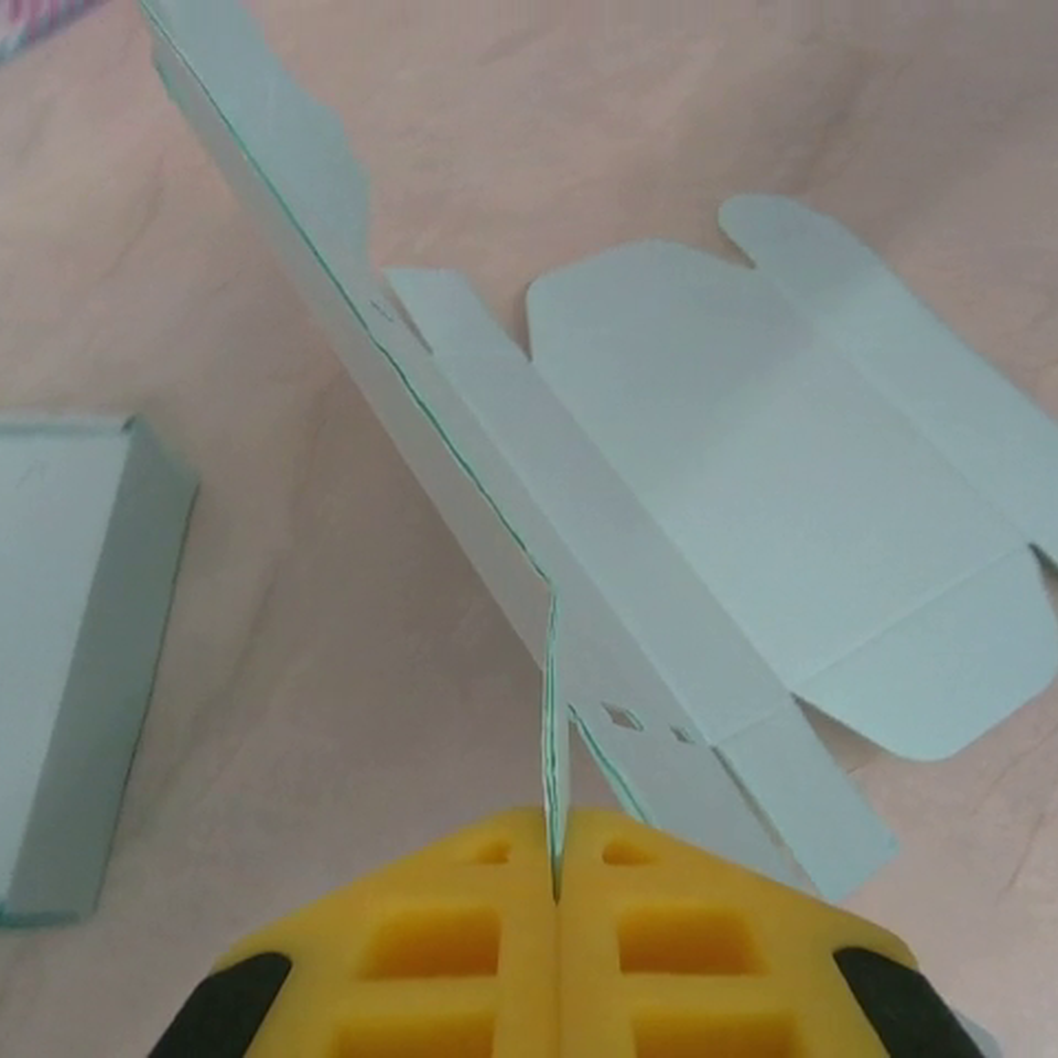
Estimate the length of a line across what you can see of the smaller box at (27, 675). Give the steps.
Real size ≈ 15.5 cm
Opposite edges: (27, 419), (27, 924)
Size in pixels = 924 - 419 = 505 px
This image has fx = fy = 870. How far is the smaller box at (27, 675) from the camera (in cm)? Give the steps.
Distance from the camera = focal length × real size / size in pixels = 870 × 15.5 / 505 = 26.7 cm
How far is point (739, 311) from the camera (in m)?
0.324
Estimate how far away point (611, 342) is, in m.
0.321
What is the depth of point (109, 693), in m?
0.266
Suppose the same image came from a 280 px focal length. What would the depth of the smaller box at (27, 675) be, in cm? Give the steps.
Distance from the camera = focal length × real size / size in pixels = 280 × 15.5 / 505 = 8.6 cm
